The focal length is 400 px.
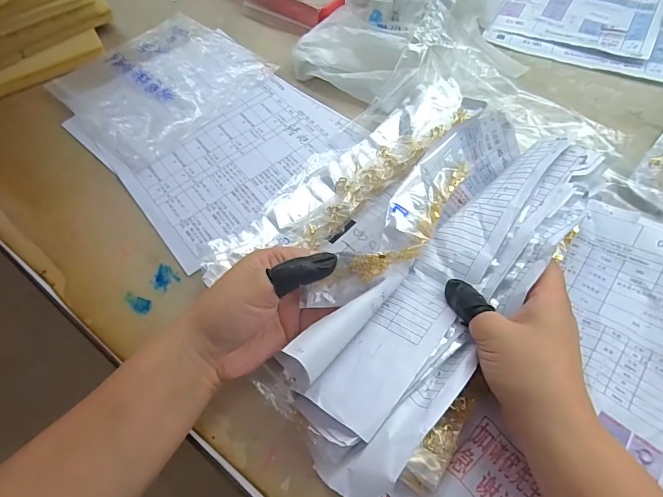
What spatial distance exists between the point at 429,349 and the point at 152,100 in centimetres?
41.4

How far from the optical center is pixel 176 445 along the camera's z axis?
0.259 metres

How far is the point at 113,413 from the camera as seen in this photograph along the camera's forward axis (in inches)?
9.26

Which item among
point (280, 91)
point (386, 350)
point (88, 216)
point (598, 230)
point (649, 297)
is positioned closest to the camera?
point (386, 350)

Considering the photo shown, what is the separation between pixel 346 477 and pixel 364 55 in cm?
39.6

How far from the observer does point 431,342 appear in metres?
0.259

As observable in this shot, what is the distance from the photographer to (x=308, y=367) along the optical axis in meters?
0.236

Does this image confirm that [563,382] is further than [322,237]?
No

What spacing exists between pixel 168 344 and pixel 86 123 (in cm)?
33.2

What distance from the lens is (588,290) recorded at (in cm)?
31.8

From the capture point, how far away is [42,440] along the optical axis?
9.47 inches

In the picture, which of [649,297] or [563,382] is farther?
[649,297]

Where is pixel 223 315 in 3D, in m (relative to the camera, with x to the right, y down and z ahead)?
(-0.065, 0.040, 0.242)

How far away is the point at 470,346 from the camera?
0.259 meters

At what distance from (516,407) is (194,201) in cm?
31.9

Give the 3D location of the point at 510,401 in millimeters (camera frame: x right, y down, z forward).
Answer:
(101, 87, 228)

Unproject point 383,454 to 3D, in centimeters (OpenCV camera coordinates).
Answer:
(2.8, 11.2, 21.8)

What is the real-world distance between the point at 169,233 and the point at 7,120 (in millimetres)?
289

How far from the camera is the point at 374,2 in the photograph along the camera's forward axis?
1.518ft

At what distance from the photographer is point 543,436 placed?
214 millimetres

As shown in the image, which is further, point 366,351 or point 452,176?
point 452,176

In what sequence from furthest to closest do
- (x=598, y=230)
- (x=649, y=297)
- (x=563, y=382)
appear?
(x=598, y=230)
(x=649, y=297)
(x=563, y=382)

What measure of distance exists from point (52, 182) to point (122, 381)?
0.282m
